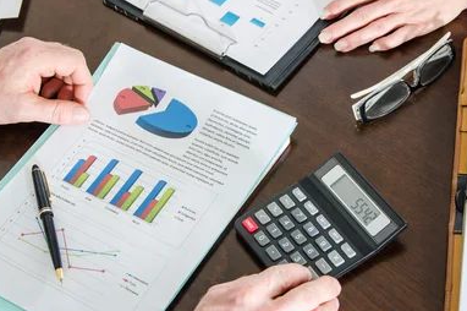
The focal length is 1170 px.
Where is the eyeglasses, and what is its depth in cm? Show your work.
Position in the image: (402, 87)
Edges: (355, 118), (452, 47)
Size in the image = √((452 - 355)² + (118 - 47)²) = 120 px
Physical size ≈ 13.6 cm
Depth = focal length · physical size / size in the image = 1170 · 13.6 / 120 = 132.6 cm
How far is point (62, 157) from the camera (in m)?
1.29
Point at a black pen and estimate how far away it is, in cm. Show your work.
Position in the image: (47, 217)
Edges: (34, 164), (60, 281)
Size in the image = √((60 - 34)² + (281 - 164)²) = 120 px
Physical size ≈ 12.6 cm
Depth = focal length · physical size / size in the image = 1170 · 12.6 / 120 = 122.8 cm
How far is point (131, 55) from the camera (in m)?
1.37
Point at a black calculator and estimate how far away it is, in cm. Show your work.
Position in the image: (322, 222)
Edges: (240, 235), (396, 212)
Size in the image = √((396 - 240)² + (235 - 212)²) = 158 px
Physical size ≈ 16.5 cm
Depth = focal length · physical size / size in the image = 1170 · 16.5 / 158 = 122.2 cm
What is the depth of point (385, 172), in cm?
126.6
